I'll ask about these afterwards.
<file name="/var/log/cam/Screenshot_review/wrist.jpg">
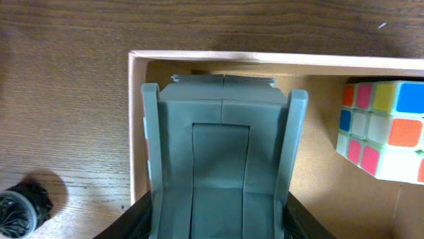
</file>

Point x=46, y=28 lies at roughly 193 millimetres from the camera.
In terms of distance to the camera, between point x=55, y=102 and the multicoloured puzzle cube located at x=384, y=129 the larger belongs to point x=55, y=102.
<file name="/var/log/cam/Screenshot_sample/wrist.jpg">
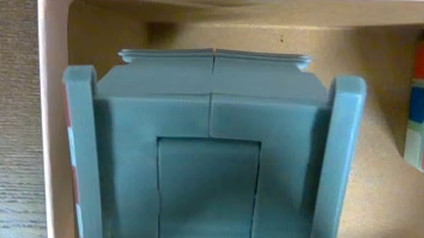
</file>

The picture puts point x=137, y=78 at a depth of 70 millimetres.
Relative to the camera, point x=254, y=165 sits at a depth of 69 millimetres.
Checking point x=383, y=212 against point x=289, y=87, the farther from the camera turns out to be point x=383, y=212.
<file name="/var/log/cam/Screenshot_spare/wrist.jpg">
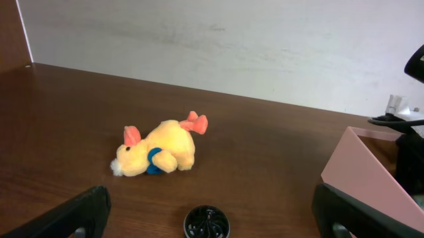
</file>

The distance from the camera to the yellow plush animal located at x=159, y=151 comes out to 303 millimetres.
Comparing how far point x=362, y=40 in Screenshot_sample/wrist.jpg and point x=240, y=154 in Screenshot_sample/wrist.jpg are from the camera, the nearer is point x=240, y=154 in Screenshot_sample/wrist.jpg.
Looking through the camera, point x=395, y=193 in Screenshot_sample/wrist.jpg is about 191 millimetres away.
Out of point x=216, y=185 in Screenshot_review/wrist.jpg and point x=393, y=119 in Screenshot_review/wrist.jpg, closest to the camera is point x=216, y=185 in Screenshot_review/wrist.jpg.
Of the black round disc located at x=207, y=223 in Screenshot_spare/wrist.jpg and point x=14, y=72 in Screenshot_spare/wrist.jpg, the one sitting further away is point x=14, y=72 in Screenshot_spare/wrist.jpg.
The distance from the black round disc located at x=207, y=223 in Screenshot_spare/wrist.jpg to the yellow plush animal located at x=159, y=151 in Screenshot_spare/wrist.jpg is 118 millimetres.
